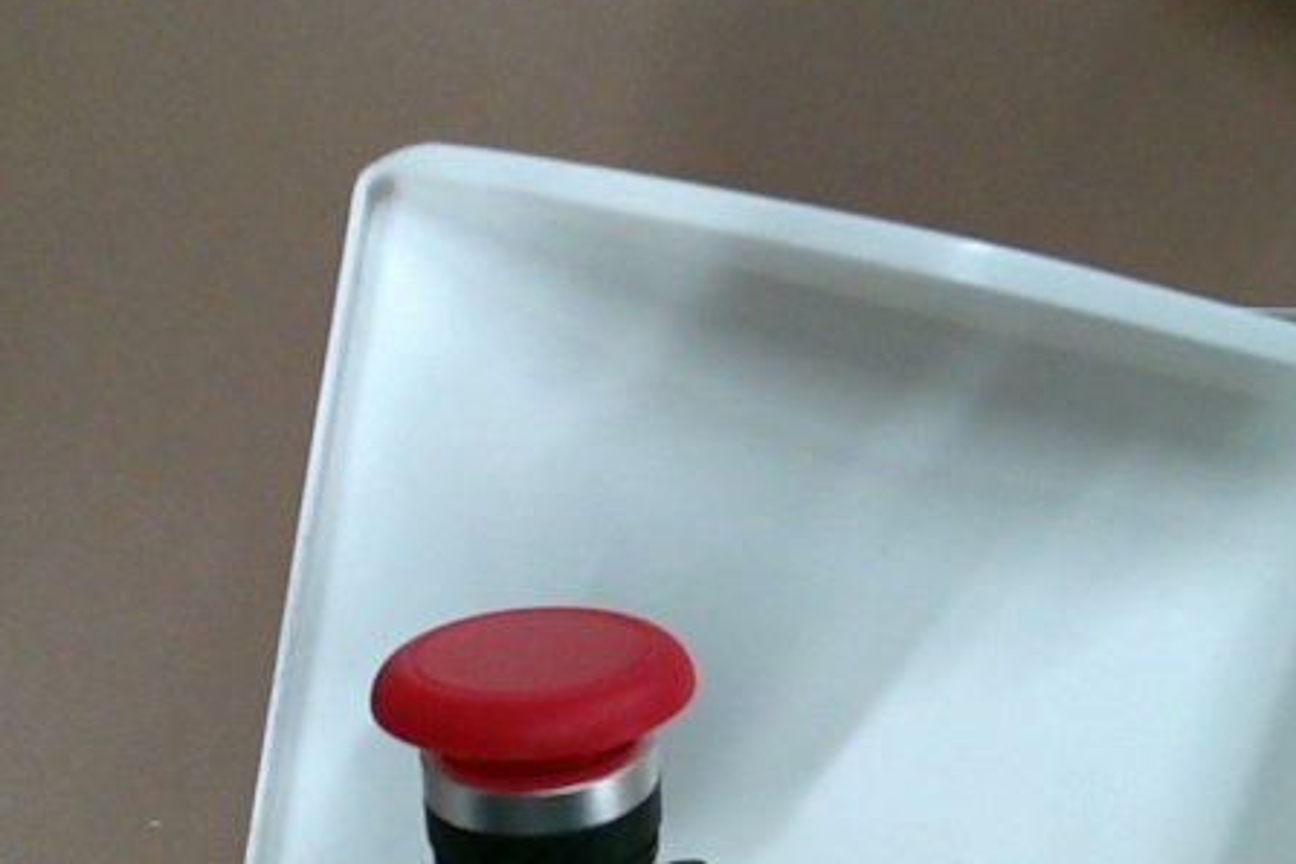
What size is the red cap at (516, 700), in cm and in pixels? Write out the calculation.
True size ≈ 3.7 cm
Endpoints: (385, 727), (692, 666)
Size in the image = √((692 − 385)² + (727 − 666)²) = 313 px
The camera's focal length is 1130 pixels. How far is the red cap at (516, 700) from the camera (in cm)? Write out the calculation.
Distance = focal length × true size / size in the image = 1130 × 3.7 / 313 = 13.4 cm
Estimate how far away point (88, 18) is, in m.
0.284
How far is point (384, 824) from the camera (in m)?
0.187
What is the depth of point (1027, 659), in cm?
19.7
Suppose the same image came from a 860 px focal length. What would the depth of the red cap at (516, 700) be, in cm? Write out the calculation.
Distance = focal length × true size / size in the image = 860 × 3.7 / 313 = 10.2 cm
